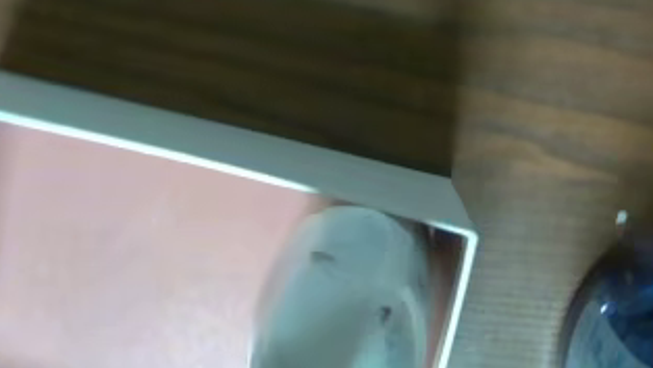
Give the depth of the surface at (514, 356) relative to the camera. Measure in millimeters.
It's 273 mm away.
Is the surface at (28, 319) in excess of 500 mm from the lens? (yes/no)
No.
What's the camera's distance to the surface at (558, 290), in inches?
Roughly 10.5 in from the viewpoint.
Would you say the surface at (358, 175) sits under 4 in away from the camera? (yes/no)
No.
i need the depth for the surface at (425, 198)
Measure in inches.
Close to 8.5 in.
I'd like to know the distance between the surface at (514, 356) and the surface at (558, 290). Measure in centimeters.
Somewhere around 3.3 cm.
